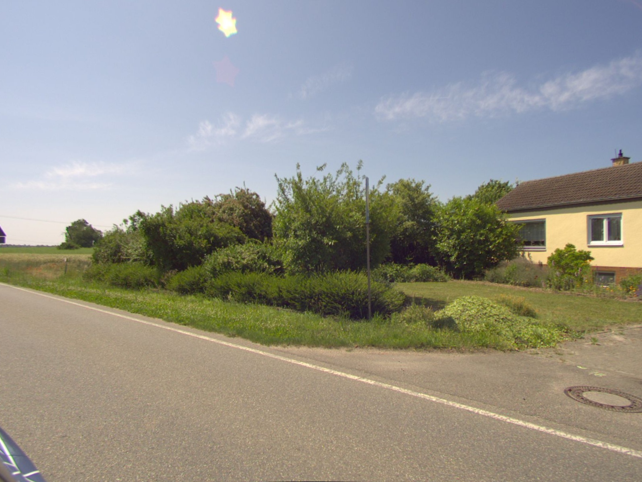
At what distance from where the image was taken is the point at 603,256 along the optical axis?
17.8m

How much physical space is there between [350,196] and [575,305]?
647 cm

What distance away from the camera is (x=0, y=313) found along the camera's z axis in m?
9.21

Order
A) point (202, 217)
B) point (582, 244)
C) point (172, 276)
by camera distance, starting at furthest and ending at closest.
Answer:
point (582, 244)
point (202, 217)
point (172, 276)

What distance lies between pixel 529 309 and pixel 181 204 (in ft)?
50.9

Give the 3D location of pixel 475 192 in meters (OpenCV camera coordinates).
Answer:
(12.02, -3.70, 31.39)

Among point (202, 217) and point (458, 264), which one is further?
point (458, 264)

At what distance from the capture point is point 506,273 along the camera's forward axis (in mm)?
17415

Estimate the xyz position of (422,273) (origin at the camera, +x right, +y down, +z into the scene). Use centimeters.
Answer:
(460, 142, 1825)

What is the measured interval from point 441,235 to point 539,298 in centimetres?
923

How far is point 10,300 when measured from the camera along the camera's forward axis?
1196 cm

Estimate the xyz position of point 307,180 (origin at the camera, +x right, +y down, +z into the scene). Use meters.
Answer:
(-0.34, -1.48, 10.14)

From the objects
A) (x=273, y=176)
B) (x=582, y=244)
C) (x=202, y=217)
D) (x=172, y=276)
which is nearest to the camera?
(x=273, y=176)

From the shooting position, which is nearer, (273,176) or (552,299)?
(273,176)

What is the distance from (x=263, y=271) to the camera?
1130 cm

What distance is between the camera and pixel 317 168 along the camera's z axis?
402 inches

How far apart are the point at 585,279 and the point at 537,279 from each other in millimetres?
1914

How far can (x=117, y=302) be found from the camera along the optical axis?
10.8 m

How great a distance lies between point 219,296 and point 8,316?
15.3 ft

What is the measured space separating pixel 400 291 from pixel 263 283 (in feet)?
11.2

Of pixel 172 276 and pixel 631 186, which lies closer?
pixel 172 276

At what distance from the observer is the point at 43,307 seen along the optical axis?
420 inches

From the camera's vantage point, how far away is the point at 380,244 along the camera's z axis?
10636 millimetres
